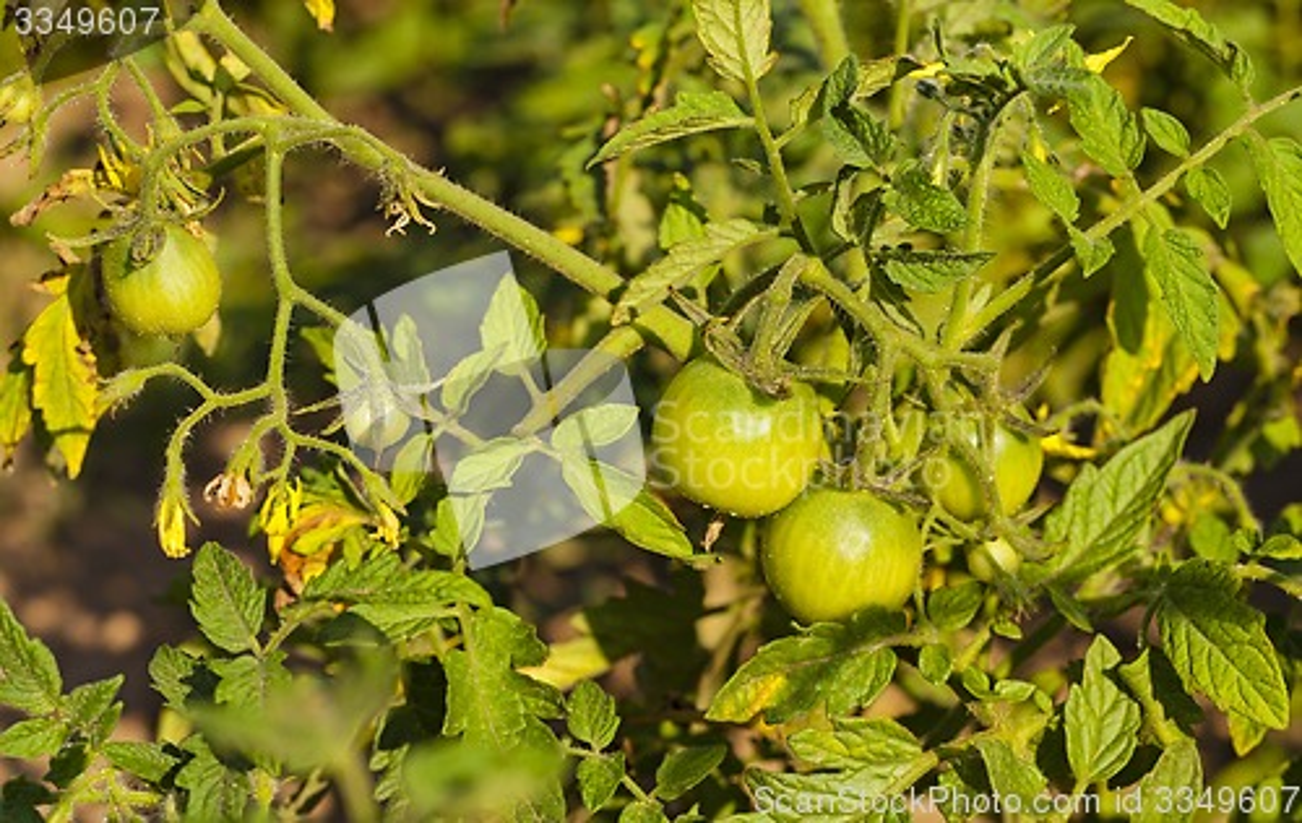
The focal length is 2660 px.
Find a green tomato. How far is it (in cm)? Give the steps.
Pixel: (735, 441)
Endpoints: (657, 415), (816, 467)
Span in pixels = √((816 - 657)² + (467 - 415)²) = 167 px
Actual span ≈ 4.6 cm
Depth = focal length × actual span / span in pixels = 2660 × 4.6 / 167 = 73.3 cm
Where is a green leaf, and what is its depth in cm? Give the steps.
Pixel: (813, 670)
Endpoints: (706, 712), (902, 628)
Span in pixels = √((902 - 706)² + (712 - 628)²) = 213 px
Actual span ≈ 5.9 cm
Depth = focal length × actual span / span in pixels = 2660 × 5.9 / 213 = 73.7 cm
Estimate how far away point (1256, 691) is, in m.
0.728
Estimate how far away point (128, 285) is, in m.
0.757
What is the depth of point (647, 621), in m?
0.927
